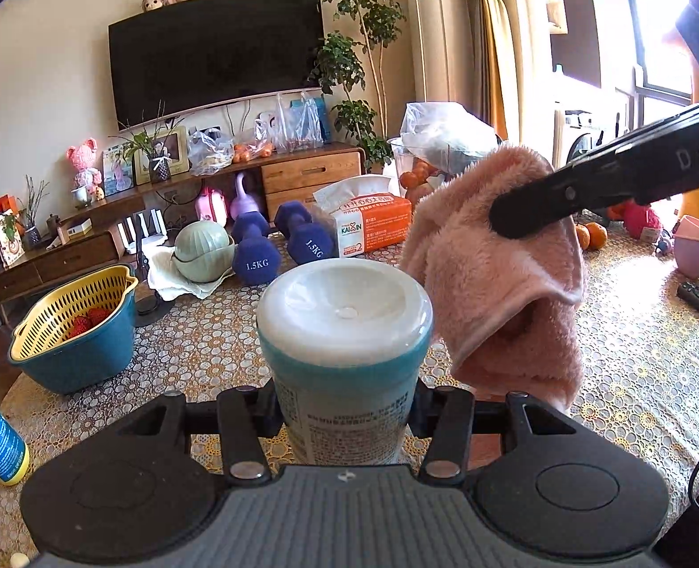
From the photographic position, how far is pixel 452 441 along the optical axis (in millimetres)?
68

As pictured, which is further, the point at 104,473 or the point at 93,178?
the point at 93,178

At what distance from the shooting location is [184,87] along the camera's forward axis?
137.7 centimetres

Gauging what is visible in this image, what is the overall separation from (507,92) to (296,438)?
1770 millimetres

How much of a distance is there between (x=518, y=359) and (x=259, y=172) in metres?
1.643

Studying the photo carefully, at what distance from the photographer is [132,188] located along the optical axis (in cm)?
151.6

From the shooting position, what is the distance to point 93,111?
127.0 centimetres

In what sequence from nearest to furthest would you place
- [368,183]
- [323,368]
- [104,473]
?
[104,473], [323,368], [368,183]

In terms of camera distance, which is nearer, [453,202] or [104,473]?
[104,473]

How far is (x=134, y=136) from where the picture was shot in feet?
4.533

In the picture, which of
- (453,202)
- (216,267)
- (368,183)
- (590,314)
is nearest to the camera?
(453,202)

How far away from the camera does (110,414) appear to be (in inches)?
9.59

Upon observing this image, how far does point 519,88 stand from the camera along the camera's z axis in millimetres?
1333

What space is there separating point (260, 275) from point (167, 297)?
128mm

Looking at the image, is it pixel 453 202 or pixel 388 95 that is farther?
pixel 388 95

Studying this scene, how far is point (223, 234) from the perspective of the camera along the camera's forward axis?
449 millimetres

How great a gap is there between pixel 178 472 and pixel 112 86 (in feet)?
6.713

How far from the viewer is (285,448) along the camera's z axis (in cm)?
22.2

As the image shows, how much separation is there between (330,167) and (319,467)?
1656 mm

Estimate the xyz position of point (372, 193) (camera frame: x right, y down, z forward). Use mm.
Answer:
(34, -137, 490)

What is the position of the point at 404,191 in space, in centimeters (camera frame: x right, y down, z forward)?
(10.3, -17.3, 59.8)

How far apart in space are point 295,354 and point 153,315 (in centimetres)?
39.9

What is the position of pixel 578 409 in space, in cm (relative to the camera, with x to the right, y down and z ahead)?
(19.4, 10.4, 21.6)
